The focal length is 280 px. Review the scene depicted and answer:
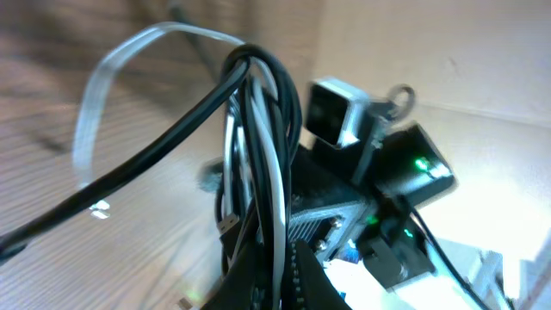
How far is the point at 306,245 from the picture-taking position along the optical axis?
3.34 inches

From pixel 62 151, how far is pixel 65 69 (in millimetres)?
49

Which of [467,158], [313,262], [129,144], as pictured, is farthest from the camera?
[467,158]

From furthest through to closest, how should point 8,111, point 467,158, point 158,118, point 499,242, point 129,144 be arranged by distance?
point 499,242, point 467,158, point 158,118, point 129,144, point 8,111

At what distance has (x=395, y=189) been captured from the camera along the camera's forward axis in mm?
254

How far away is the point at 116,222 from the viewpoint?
0.225 metres

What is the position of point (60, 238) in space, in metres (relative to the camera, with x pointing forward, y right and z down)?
(0.181, -0.142, 0.055)

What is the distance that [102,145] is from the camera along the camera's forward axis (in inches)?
7.71

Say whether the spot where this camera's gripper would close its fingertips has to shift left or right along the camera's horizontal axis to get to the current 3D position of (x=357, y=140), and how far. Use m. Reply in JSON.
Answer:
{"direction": "right", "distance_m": 0.061}

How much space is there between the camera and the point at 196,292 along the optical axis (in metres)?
0.415

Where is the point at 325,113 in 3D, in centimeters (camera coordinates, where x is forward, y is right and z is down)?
(20.2, 3.4, -3.0)

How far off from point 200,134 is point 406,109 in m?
0.675

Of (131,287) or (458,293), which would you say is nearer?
(131,287)

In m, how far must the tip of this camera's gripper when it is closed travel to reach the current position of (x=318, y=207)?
0.086

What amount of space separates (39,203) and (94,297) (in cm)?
10.4

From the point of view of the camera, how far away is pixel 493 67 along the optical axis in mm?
710

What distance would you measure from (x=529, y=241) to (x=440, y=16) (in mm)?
718

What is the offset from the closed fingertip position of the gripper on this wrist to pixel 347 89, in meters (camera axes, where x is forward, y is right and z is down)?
(0.105, 0.051, -0.081)

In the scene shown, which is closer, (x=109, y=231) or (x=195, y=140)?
(x=109, y=231)

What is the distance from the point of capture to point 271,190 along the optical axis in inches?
3.63

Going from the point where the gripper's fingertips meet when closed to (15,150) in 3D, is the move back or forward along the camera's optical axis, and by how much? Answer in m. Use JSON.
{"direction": "forward", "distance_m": 0.049}

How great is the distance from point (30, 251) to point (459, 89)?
894mm

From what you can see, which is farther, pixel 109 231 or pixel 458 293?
pixel 458 293

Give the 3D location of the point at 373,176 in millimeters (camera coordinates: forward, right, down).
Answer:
(255, 88, 19)

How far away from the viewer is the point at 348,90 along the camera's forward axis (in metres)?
0.197

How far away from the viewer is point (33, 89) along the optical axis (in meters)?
0.145

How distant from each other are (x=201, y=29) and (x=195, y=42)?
16 mm
